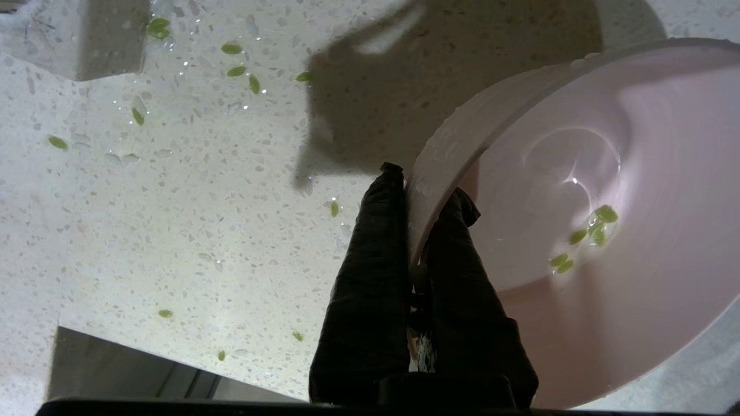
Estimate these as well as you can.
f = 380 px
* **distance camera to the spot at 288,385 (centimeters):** 26.5
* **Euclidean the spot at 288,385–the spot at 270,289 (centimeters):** 8.5
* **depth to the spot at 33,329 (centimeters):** 22.7
